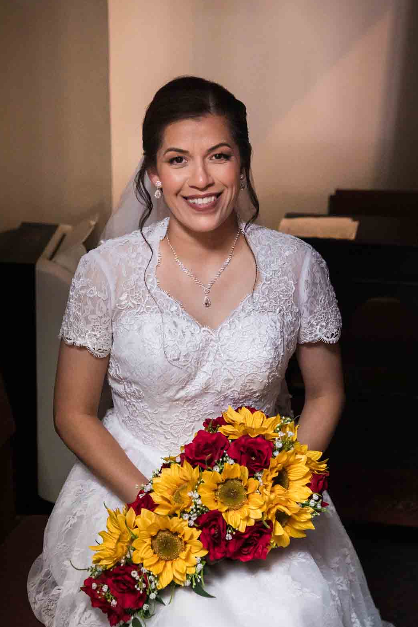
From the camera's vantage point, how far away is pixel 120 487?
168 cm

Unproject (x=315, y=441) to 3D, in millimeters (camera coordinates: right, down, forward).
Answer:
(249, 300, 1843)

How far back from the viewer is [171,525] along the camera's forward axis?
1400 millimetres

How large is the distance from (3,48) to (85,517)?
2.30 m

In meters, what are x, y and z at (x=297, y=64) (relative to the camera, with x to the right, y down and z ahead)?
(0.57, -1.60, 5.07)

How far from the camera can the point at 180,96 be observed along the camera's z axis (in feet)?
5.47

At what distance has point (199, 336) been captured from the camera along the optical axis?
1.72m

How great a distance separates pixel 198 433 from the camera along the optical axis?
1.46 metres

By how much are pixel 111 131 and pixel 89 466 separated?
329 centimetres

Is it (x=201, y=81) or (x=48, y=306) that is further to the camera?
(x=48, y=306)

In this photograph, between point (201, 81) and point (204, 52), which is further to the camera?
point (204, 52)

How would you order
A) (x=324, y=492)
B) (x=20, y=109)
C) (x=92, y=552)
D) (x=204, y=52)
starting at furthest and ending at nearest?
(x=204, y=52), (x=20, y=109), (x=324, y=492), (x=92, y=552)

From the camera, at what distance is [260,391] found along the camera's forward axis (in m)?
1.78

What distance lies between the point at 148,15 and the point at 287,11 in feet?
2.95

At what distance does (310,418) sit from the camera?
1.86 metres

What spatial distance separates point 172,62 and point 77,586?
12.6 ft

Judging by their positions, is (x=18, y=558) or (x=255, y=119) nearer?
(x=18, y=558)

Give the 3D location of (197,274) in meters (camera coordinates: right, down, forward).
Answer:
(-0.03, -0.09, 1.82)

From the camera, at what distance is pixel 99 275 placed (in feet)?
5.81

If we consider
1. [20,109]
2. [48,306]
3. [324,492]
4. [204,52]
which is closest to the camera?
[324,492]

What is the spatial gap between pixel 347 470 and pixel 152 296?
154cm

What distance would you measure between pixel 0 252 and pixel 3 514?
4.01 feet

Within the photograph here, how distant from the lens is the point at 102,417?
197cm
